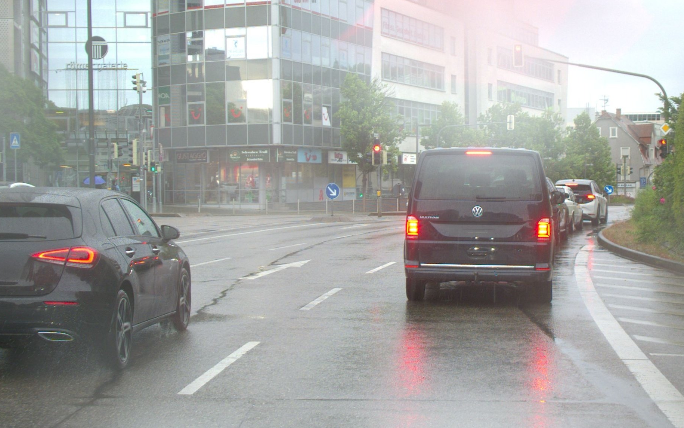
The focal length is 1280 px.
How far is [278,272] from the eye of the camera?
20.5m

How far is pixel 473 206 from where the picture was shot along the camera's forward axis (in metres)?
15.4

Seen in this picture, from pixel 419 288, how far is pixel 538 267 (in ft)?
4.84

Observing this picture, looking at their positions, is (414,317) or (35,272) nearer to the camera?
(35,272)

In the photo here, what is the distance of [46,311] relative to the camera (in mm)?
9152

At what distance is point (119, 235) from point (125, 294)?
457 mm

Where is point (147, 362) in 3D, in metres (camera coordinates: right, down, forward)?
(-1.58, 1.19, 10.37)

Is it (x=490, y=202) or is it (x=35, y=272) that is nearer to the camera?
(x=35, y=272)

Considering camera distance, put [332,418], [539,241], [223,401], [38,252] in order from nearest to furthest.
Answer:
[332,418], [223,401], [38,252], [539,241]

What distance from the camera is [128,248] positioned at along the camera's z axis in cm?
945

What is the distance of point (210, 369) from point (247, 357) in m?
0.87

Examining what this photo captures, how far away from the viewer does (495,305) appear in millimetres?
15594

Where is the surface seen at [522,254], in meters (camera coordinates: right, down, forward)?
(2.16, 0.48, 15.33)

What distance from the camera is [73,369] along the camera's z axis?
935 cm

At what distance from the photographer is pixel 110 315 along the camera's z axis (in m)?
9.38

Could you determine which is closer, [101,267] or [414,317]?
[101,267]

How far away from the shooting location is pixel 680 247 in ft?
81.7

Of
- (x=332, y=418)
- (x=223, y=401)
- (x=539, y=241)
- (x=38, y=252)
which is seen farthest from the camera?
(x=539, y=241)

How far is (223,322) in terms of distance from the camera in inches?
533

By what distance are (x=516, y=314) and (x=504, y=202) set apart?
52.2 inches

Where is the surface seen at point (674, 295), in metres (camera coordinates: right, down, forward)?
(4.48, 1.09, 17.21)

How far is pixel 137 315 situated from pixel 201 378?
2.61 feet

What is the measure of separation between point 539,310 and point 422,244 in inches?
63.5
